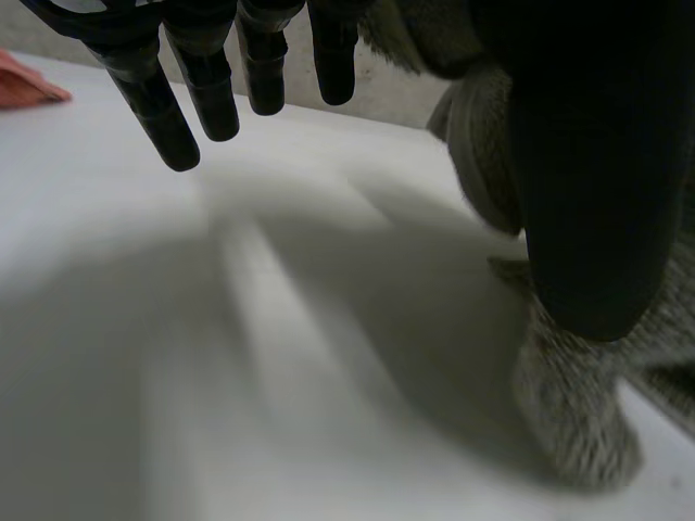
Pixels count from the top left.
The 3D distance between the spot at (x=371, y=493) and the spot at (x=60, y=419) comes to 3 in.
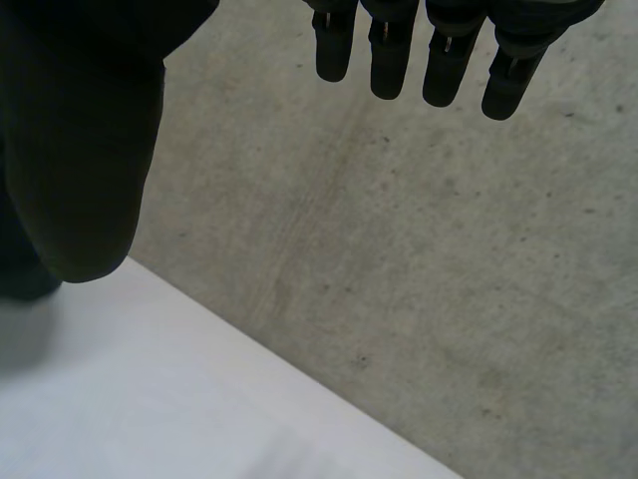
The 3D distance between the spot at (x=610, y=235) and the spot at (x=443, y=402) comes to 14 in.
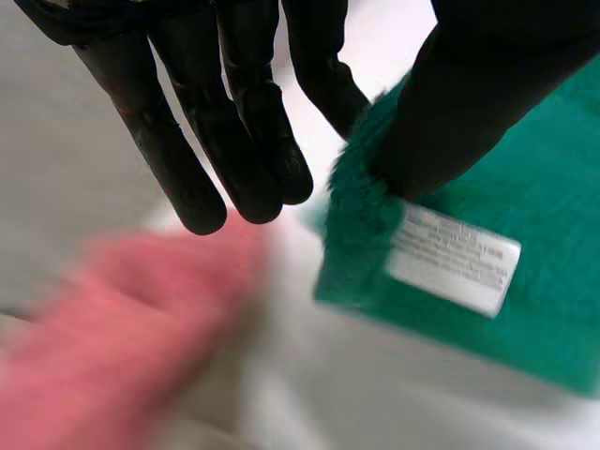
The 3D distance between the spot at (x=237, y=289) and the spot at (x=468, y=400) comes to 5 in.
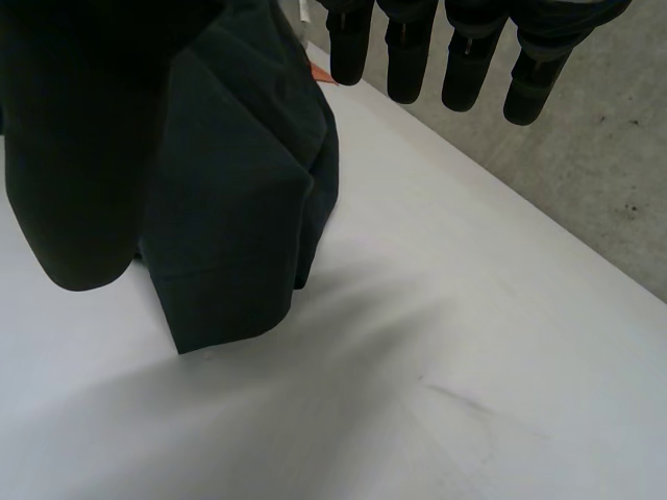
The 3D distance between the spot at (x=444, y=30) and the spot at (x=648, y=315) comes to 21 in.
